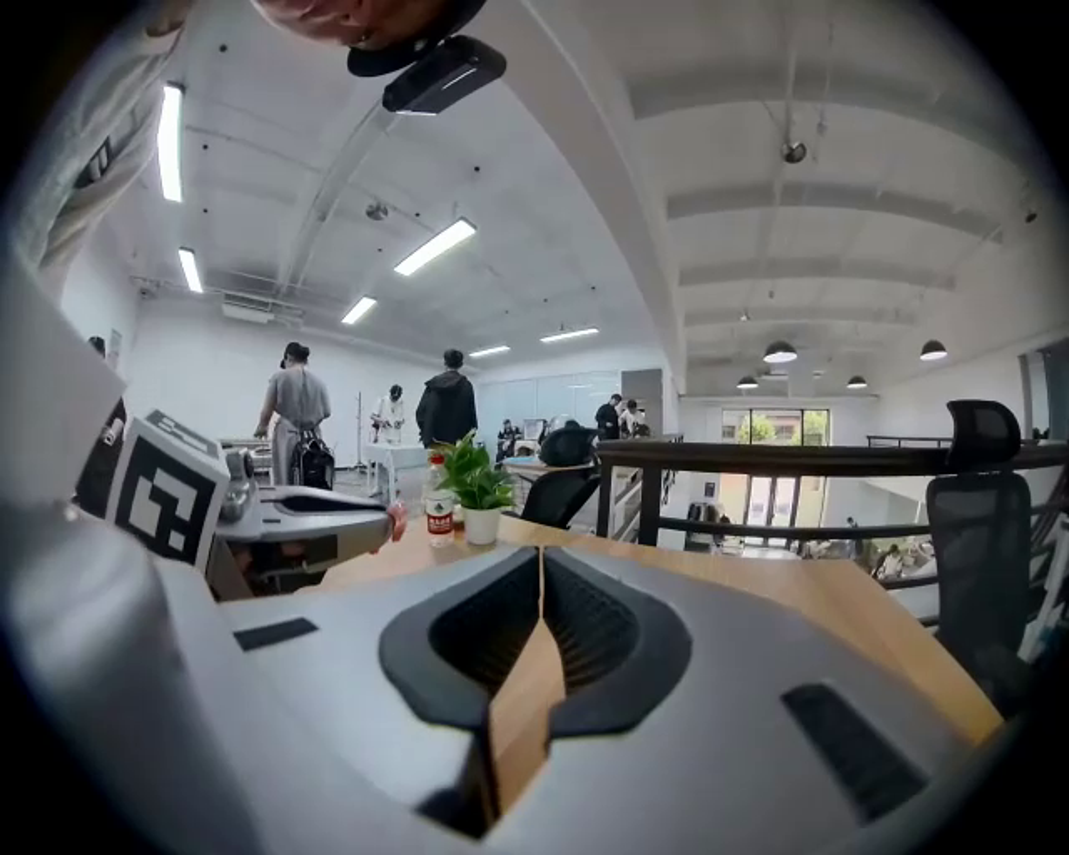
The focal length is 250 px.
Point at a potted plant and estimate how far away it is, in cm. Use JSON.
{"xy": [485, 491], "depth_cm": 59.8}
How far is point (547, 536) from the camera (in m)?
0.665
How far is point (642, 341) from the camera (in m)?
5.317
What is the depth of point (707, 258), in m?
3.056
